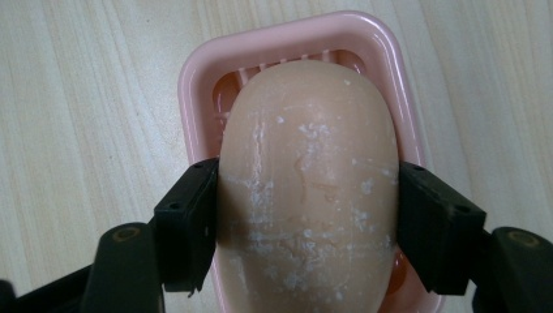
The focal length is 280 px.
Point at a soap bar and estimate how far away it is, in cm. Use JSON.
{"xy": [308, 185], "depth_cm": 7.0}
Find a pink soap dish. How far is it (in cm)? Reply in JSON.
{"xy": [344, 38], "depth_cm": 10.6}
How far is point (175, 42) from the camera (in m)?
0.141
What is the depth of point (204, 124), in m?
0.108
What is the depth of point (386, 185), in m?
0.076
